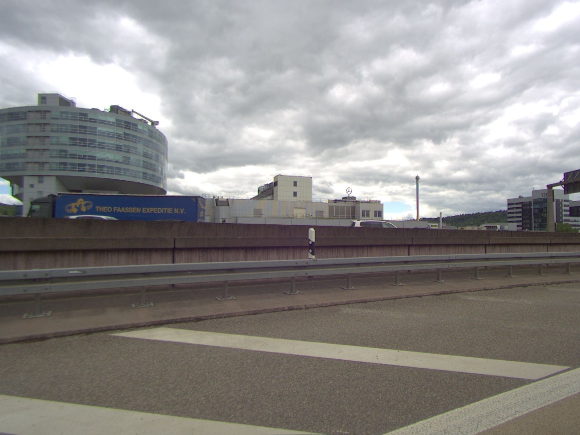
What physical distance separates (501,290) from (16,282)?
8774mm

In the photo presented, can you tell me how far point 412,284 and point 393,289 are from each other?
0.76 metres

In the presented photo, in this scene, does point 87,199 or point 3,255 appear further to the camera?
point 87,199

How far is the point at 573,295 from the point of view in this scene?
7.23 m

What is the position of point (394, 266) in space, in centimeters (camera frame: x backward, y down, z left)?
(-759, 102, -227)

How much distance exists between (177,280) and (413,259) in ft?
16.6

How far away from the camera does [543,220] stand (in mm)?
41471

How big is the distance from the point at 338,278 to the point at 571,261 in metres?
9.56

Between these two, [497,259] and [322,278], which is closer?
[322,278]

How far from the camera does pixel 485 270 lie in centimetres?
1011

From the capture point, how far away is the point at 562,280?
29.8 ft

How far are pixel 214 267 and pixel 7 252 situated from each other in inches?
123

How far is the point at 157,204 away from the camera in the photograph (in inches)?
1370

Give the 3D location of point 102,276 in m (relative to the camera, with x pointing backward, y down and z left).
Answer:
(-5.16, 0.80, 2.64)

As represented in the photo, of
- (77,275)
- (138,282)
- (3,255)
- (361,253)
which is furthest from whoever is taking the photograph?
(361,253)

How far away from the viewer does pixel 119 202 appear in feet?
115

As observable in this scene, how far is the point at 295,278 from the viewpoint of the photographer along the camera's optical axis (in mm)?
8007

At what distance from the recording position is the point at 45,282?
4.79 meters

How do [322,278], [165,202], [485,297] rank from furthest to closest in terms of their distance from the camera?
[165,202]
[322,278]
[485,297]

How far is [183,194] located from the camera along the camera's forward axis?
34576 mm

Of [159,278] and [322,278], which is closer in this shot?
[159,278]

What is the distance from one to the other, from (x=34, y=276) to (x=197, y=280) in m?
2.06

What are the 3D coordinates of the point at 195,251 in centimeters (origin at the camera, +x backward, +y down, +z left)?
(-701, 63, 182)
